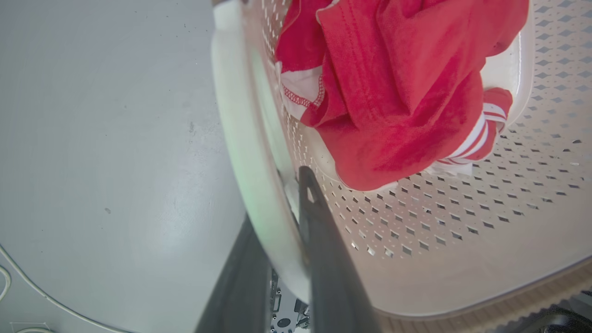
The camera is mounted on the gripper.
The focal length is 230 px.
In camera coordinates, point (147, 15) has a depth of 37.6 cm.
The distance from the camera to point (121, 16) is 37.0 cm.
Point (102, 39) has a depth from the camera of 37.7 cm.
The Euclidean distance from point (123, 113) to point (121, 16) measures 16.8 cm.
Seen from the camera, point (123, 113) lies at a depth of 42.1 cm.
